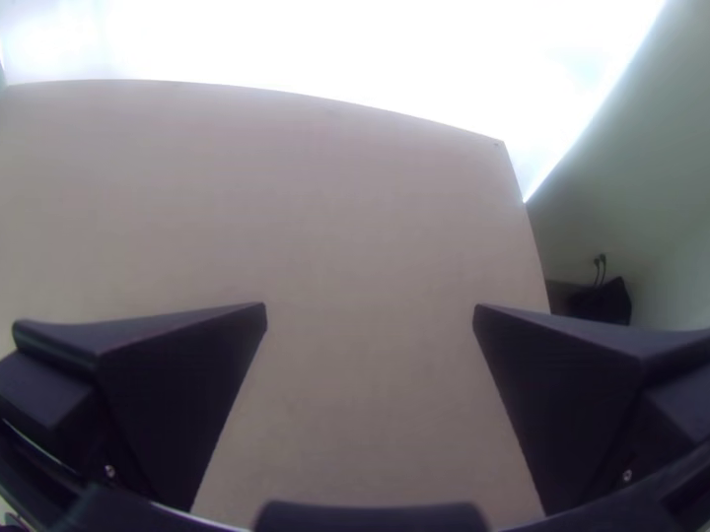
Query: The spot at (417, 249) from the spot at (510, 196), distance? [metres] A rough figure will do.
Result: 0.20m.
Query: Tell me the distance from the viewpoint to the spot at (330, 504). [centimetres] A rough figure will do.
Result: 24cm.
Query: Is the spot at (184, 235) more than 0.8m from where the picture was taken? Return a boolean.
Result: False
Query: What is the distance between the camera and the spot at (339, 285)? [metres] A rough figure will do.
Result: 0.35m.
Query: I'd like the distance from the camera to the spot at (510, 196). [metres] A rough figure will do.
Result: 0.47m.
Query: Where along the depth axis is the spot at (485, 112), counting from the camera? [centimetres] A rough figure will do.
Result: 71cm.
